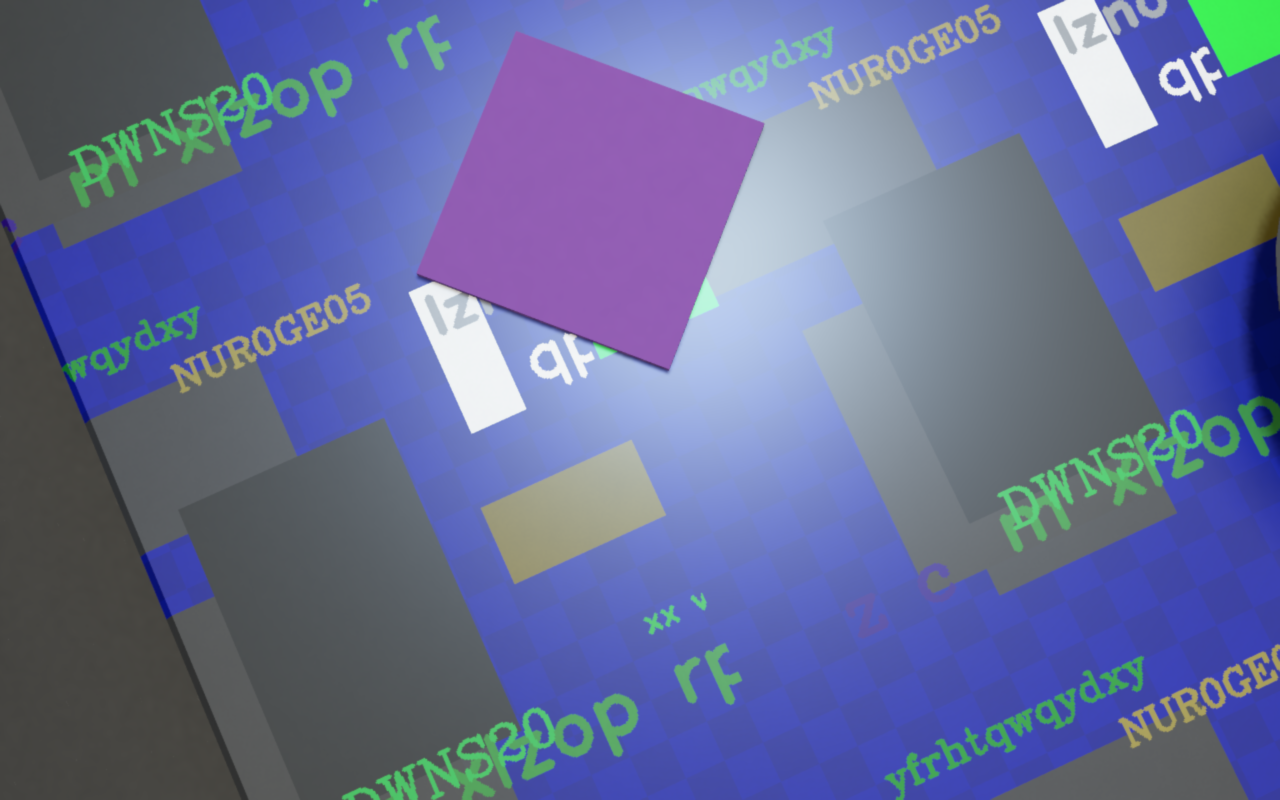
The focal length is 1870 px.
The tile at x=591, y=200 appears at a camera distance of 447 millimetres.
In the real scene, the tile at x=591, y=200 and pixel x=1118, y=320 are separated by 129 millimetres, point to point.
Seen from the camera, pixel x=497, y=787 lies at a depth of 429 millimetres.
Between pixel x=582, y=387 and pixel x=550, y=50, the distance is 83 millimetres.
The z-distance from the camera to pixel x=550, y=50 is 452 millimetres.
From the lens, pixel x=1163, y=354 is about 444 millimetres away.
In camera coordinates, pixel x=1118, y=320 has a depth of 445 millimetres.
